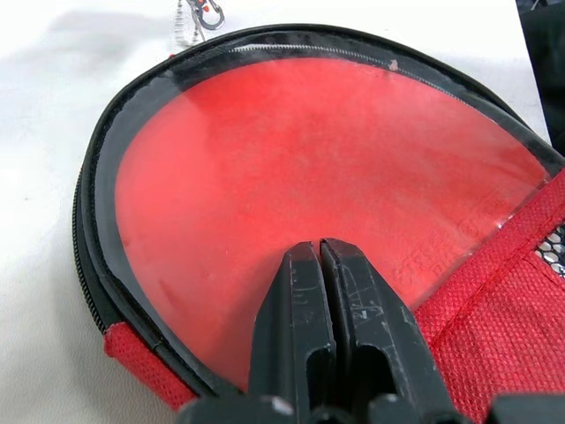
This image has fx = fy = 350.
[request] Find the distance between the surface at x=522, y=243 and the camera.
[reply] 10.9 centimeters
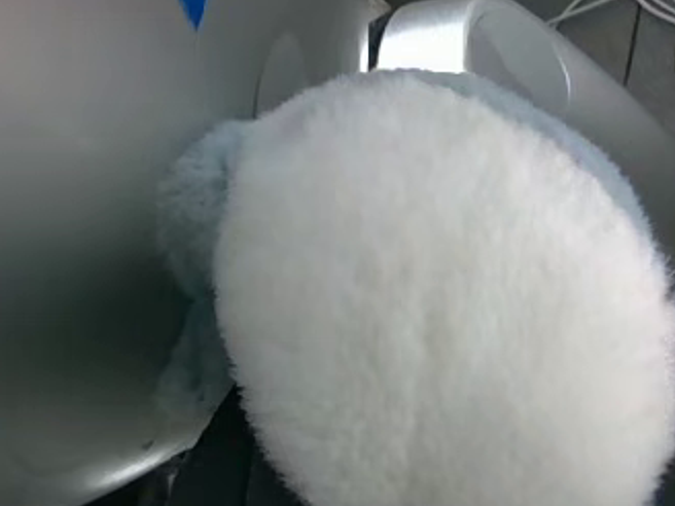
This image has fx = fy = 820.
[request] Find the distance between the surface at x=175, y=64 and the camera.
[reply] 8.5 centimeters
